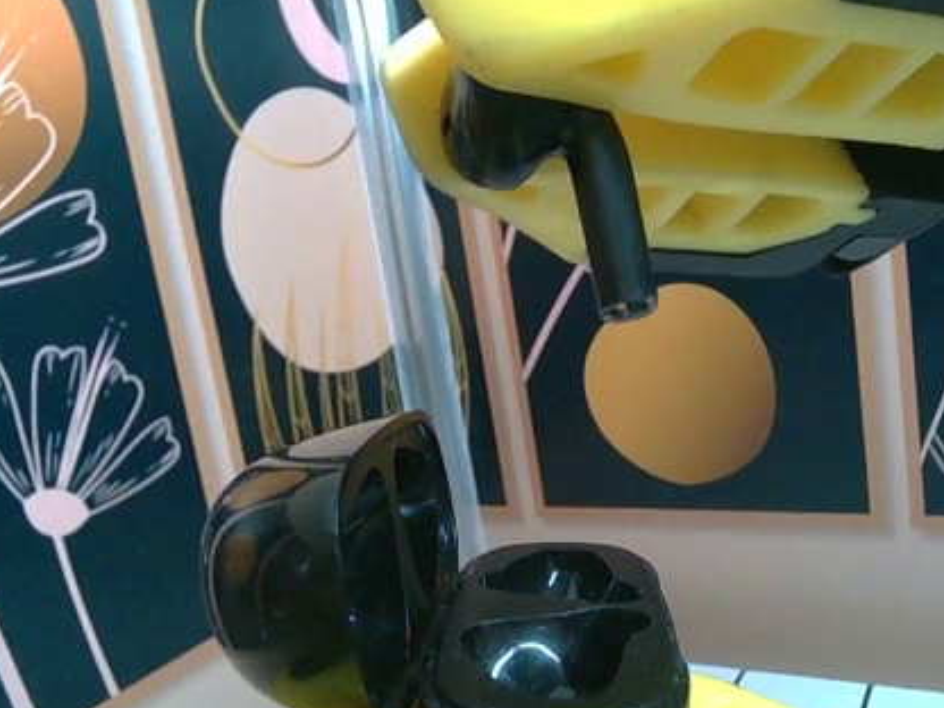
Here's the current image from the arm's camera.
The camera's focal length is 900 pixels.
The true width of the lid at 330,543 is 2 cm.
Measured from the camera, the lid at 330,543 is 7 cm away.
